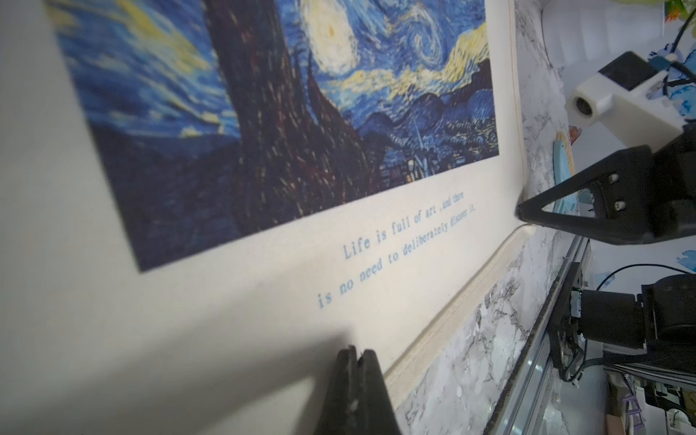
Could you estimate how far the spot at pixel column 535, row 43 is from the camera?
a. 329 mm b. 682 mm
a
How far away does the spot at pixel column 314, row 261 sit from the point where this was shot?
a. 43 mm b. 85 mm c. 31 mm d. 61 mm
b
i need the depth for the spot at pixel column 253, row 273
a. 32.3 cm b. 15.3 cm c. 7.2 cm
c
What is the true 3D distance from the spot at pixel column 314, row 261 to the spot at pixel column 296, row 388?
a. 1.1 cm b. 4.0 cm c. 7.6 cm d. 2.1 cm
b
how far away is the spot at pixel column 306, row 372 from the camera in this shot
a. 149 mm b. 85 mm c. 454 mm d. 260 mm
b
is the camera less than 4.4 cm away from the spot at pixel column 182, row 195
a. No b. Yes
a
